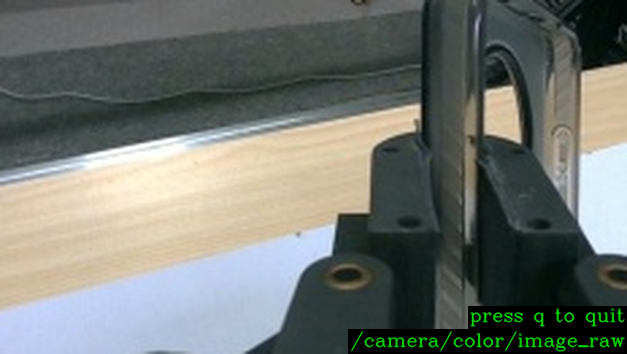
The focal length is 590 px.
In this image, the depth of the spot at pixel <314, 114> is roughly 142.3 cm.
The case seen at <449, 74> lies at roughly 10.0 cm from the camera.
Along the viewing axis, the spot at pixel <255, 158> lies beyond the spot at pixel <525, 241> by 31.4 cm.
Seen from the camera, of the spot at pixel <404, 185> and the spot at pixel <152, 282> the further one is the spot at pixel <152, 282>.
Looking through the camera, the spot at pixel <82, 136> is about 134.6 cm away.
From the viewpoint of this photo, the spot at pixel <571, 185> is 13.8 cm away.
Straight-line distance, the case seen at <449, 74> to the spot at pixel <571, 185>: 5.8 cm.
